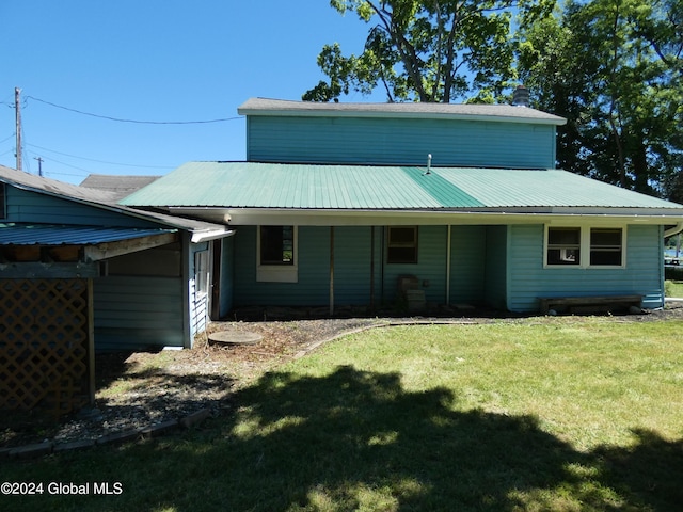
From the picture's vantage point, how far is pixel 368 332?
25.8ft

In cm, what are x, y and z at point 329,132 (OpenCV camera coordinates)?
(-42, -417, 1386)

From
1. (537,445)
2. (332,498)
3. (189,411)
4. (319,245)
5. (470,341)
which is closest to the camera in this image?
(332,498)

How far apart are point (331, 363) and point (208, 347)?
90.9 inches

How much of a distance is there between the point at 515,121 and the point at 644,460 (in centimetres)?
1295

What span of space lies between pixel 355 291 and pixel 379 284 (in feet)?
2.23

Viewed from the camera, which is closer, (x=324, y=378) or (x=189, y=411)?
(x=189, y=411)

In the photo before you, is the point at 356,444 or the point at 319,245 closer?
the point at 356,444

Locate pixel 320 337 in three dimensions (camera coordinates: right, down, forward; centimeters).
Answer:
(-38, 151, 757)

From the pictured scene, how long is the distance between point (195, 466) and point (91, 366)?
1929mm

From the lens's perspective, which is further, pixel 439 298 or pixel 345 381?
pixel 439 298

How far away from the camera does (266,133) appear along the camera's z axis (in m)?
13.8

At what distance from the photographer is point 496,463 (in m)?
3.40

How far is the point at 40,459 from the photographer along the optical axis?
3.48m

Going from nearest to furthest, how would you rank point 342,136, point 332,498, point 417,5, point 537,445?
point 332,498
point 537,445
point 342,136
point 417,5

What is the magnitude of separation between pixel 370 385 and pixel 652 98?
1039 inches

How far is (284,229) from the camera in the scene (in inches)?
439

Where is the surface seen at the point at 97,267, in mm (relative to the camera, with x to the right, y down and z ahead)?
(-2475, 114, 4156)

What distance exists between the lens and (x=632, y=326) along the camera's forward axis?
27.6 ft

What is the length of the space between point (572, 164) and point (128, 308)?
2816 centimetres

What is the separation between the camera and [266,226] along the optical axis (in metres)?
11.0

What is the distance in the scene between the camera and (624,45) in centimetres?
2397

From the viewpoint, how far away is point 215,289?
9000 mm
